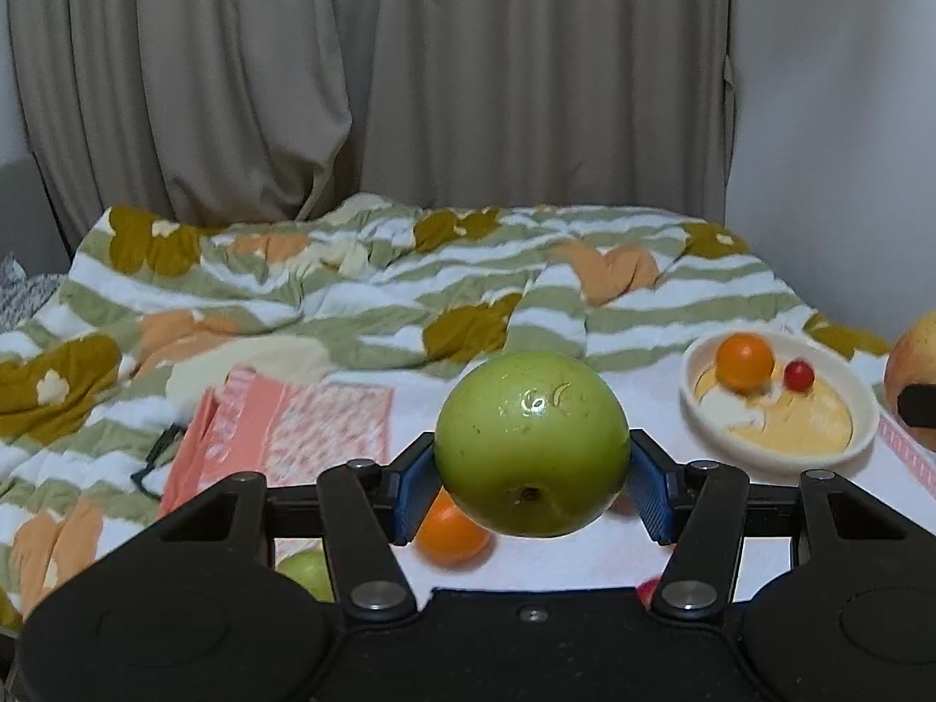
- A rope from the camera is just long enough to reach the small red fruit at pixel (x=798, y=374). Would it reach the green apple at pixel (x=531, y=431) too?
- yes
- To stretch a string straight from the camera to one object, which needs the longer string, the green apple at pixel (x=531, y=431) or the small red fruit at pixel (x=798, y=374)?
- the small red fruit
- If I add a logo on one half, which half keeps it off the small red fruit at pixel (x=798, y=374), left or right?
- left
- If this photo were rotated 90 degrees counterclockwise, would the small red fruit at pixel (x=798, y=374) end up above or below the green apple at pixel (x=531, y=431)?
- above
